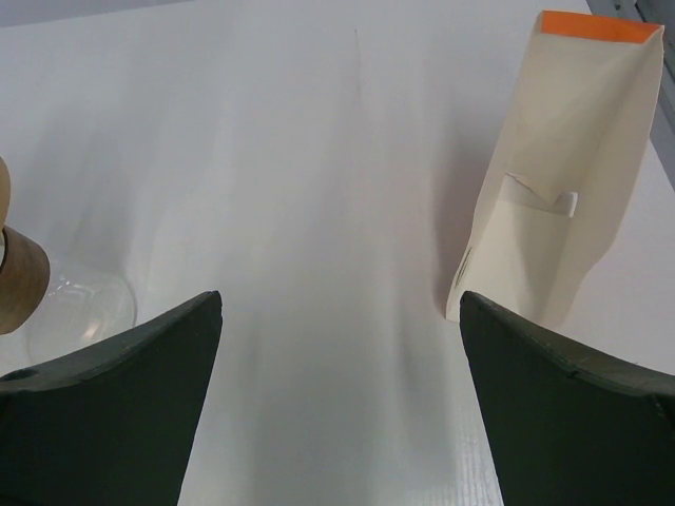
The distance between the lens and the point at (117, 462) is 3.2 inches.
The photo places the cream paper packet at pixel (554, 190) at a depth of 11.4 inches.
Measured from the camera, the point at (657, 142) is 12.5 inches away.
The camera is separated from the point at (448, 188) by 12.2 inches.
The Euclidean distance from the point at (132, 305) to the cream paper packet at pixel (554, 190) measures 12.4 inches.
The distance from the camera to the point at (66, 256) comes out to 12.9 inches.
